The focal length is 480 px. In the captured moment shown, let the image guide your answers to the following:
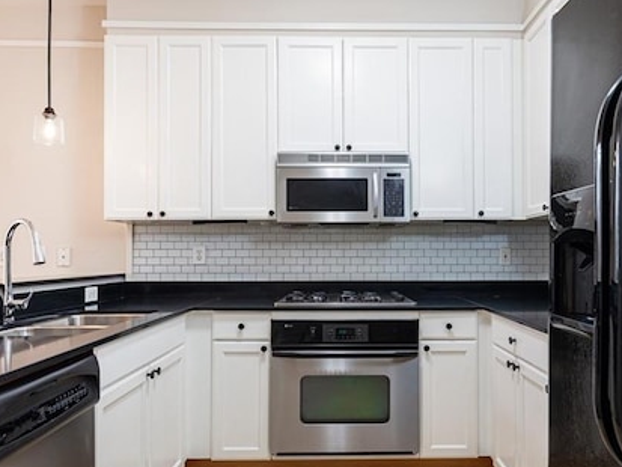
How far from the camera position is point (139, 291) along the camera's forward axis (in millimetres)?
3157

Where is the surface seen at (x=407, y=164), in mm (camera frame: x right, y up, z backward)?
(559, 393, -2735)

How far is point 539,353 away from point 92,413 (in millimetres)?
1597

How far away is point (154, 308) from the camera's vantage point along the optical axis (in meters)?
2.54

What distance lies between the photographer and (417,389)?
2.47 m

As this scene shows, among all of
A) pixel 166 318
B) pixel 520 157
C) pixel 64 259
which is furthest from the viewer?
pixel 64 259

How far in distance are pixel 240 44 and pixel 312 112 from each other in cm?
57

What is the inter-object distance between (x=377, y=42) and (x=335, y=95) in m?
0.39

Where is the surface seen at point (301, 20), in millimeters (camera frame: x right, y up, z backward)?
(-44, 1267, -2918)

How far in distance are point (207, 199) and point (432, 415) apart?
1739 millimetres

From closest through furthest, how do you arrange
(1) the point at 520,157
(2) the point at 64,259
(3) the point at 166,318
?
(3) the point at 166,318 → (1) the point at 520,157 → (2) the point at 64,259

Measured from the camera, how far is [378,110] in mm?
2809

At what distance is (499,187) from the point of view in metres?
2.77

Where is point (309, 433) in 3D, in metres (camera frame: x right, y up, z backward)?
(0.00, -1.03, -2.48)

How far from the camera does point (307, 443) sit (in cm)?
248

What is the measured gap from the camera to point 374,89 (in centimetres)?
281

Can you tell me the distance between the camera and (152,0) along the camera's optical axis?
2966 millimetres

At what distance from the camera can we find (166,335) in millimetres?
2294

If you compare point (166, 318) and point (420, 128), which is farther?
point (420, 128)

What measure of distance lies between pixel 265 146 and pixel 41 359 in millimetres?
1799

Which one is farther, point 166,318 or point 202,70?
point 202,70

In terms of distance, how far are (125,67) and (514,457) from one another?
9.48 ft

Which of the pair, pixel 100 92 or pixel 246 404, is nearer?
pixel 246 404
